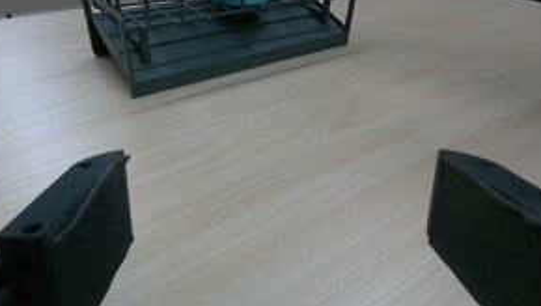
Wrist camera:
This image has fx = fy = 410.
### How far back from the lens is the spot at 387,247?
199 millimetres

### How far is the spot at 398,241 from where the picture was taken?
202 millimetres

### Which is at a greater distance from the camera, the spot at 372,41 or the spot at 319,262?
the spot at 372,41

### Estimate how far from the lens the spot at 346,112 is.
302 millimetres

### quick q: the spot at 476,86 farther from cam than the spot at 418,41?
no

